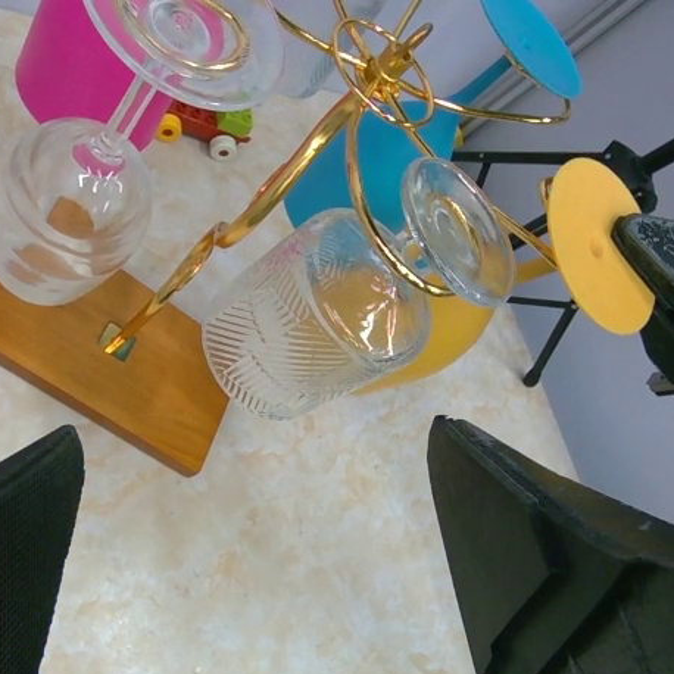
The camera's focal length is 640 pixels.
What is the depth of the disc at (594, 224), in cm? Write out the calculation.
True size ≈ 7.3 cm
Edge pixels: (583, 158), (612, 331)
Size in the image = sqrt((612 - 583)^2 + (331 - 158)^2) = 175 px
Distance = focal length * true size / size in the image = 640 * 7.3 / 175 = 26.7 cm
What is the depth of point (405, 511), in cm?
63.6
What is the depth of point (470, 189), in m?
0.231
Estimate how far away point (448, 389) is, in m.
0.746
